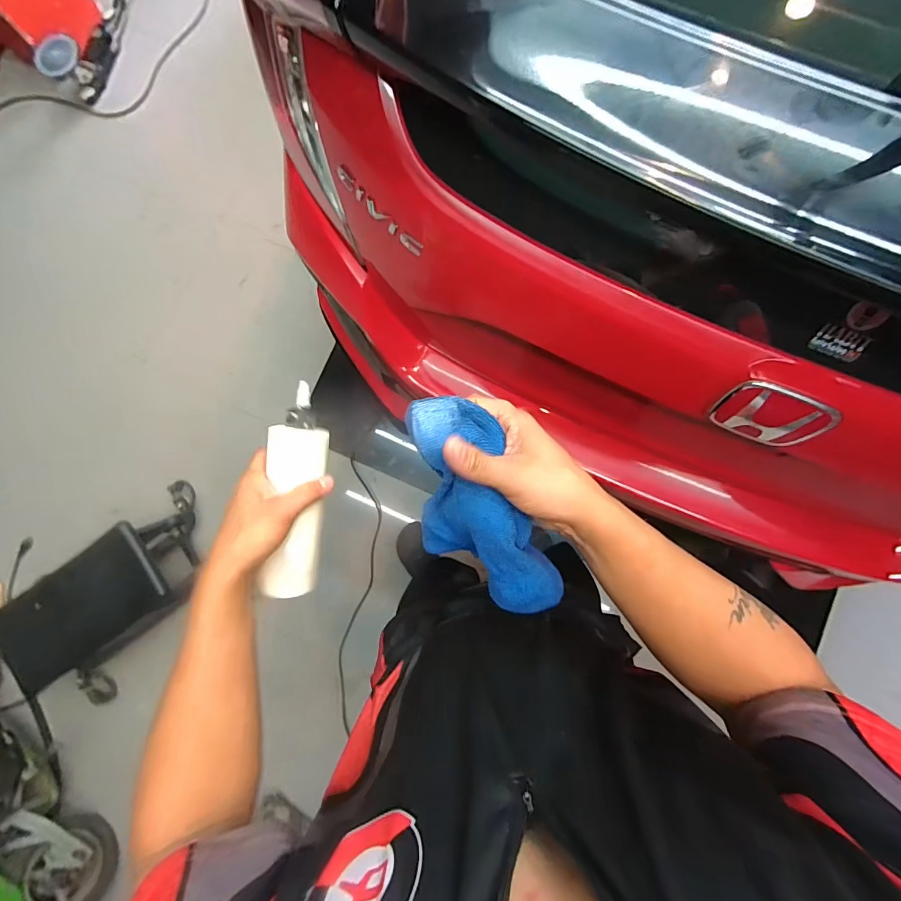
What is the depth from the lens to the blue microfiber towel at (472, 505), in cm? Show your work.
Edge pixels: (426, 398), (513, 613)
True size across the line of sight ≈ 20.0 cm
Size in the image = √((513 − 426)² + (613 − 398)²) = 232 px
Focal length ≈ 420 px
Distance = focal length × true size / size in the image = 420 × 20.0 / 232 = 36.2 cm
